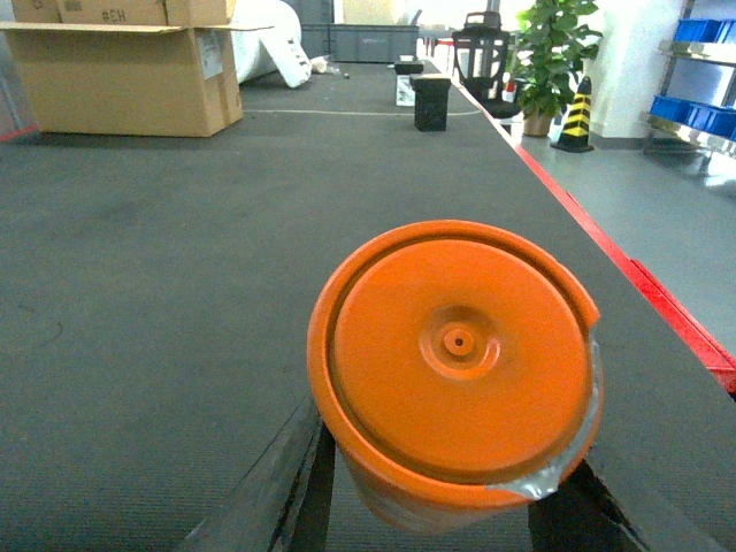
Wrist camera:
<question>Measure the width of the orange-lidded tub located at (455,376) from the image. Answer in centimetres. Just the number.</question>
<answer>4.3</answer>
